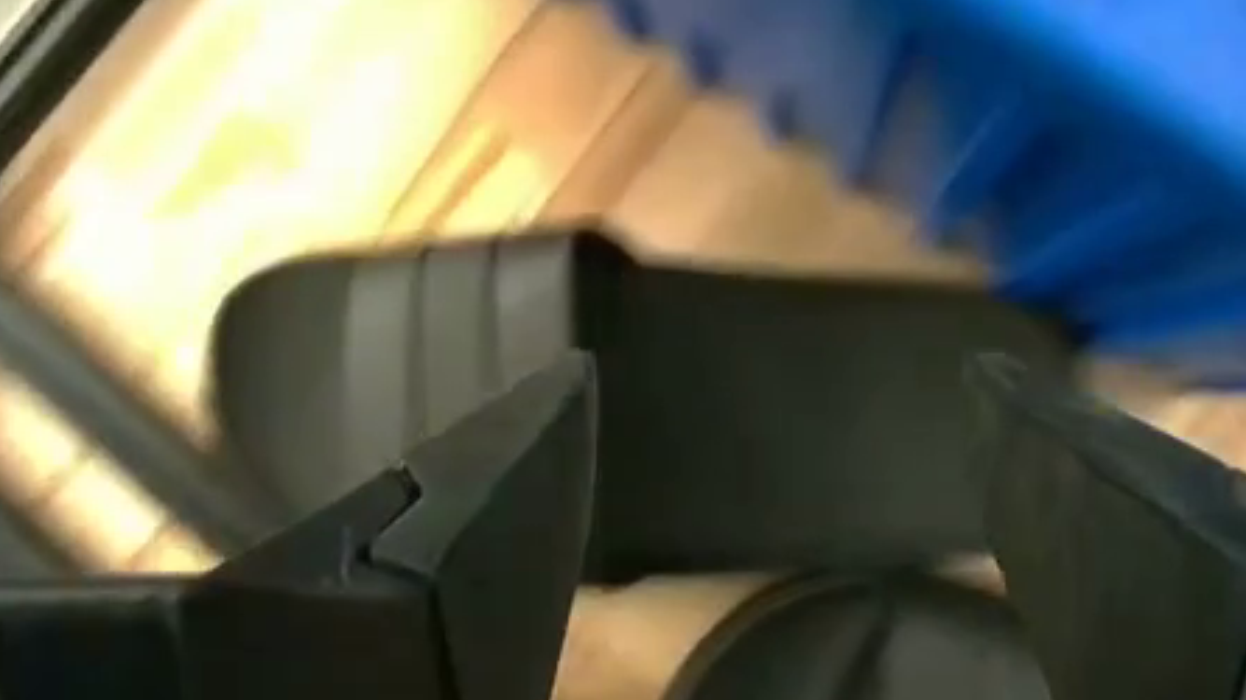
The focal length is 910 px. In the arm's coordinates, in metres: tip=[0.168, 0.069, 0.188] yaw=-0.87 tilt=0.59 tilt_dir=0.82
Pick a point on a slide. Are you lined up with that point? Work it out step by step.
Slide: pixel (721, 418)
Going straight down, the gripper lands at: (779, 428)
Offset right in the picture ≈ -0.019 m
Offset up in the picture ≈ 0.003 m
Picture right, in the arm's axes = (cos(yaw), sin(yaw)) = (cos(-0.87), sin(-0.87)) = (0.645, -0.764)
Picture up, in the arm's axes = (-sin(yaw), cos(yaw)) = (0.764, 0.645)
Move = offset right × picture right + offset up × picture up = -0.019 × (0.645, -0.764) + 0.003 × (0.764, 0.645) = (-0.010, 0.016) m
New position = tip + move = (0.168, 0.069) + (-0.010, 0.016) = (0.158, 0.085) m
Length of the move = √((-0.010)² + 0.016²) = 0.019 m
Lined up (within 0.02 m)? 0.019 < 0.02, so yes
